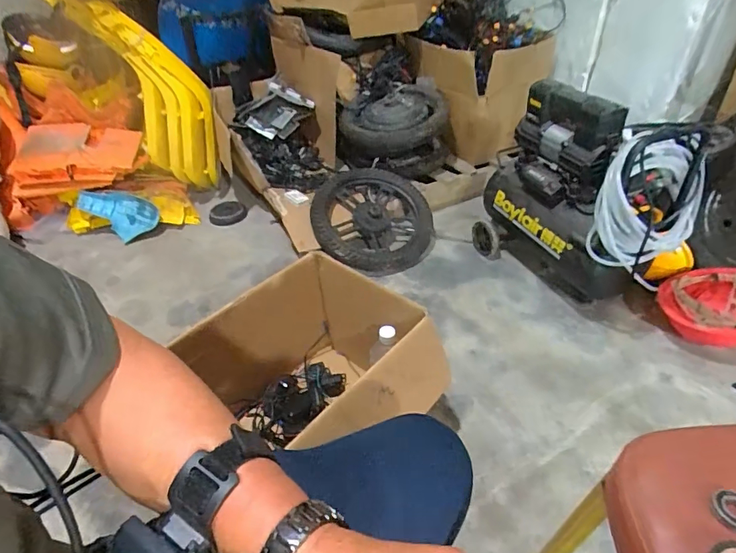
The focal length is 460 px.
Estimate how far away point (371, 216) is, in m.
1.427
